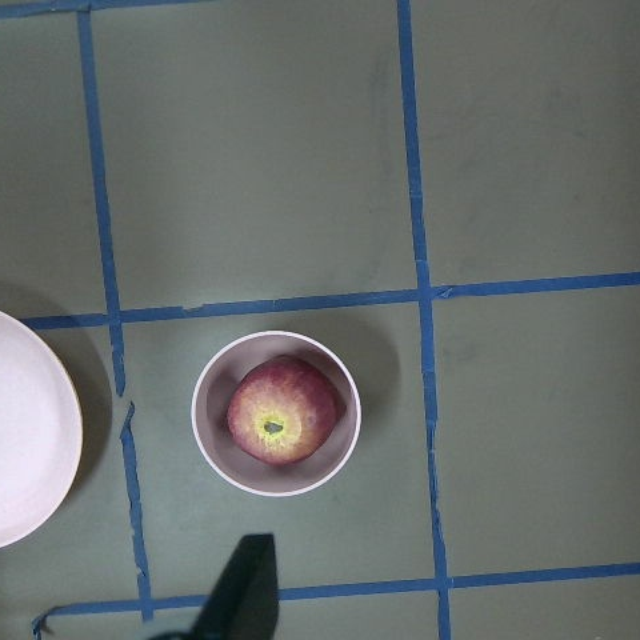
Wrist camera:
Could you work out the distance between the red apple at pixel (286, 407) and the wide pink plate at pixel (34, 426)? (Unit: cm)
Around 21.5 centimetres, point to point.
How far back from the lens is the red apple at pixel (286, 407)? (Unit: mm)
Maybe 448 millimetres.
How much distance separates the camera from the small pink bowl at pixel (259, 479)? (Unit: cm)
Approximately 46.6 centimetres.
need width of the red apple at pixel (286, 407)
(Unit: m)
Approximately 0.075 metres.
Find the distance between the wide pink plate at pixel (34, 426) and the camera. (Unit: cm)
That's 49.1 centimetres.
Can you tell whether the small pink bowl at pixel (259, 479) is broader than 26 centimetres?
no
